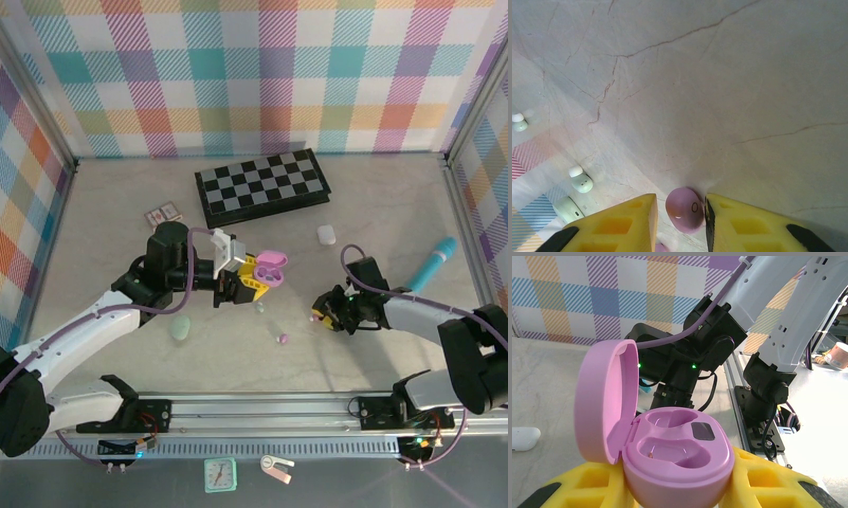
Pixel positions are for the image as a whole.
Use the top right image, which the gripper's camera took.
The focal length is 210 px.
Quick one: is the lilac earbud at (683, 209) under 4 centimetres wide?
Yes
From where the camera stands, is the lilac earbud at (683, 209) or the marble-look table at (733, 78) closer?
The marble-look table
